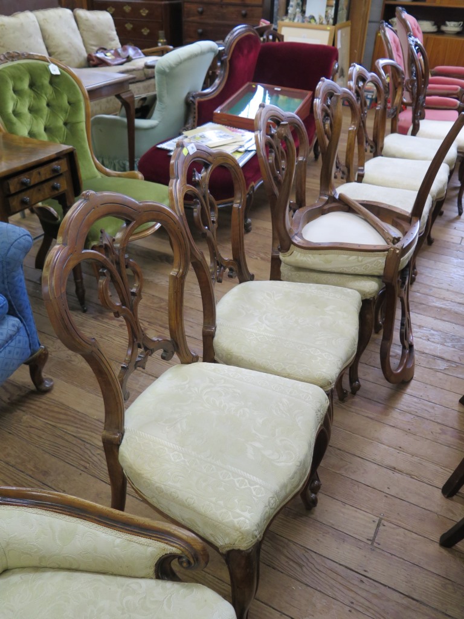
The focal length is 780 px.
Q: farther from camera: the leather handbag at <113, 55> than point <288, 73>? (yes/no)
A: yes
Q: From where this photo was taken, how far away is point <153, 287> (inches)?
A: 126.3 inches
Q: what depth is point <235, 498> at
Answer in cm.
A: 201.2 centimeters
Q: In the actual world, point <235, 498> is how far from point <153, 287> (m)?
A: 1.368 meters
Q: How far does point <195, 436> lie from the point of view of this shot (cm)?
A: 210.0 centimeters
